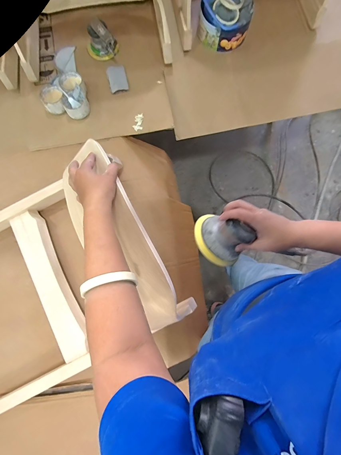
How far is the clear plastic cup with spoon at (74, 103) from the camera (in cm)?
77.7
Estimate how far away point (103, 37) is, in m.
0.760
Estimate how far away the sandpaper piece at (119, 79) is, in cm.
82.1
